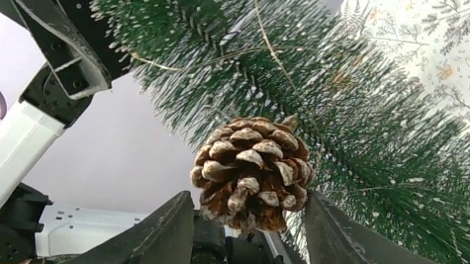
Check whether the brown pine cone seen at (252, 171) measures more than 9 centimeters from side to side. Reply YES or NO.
NO
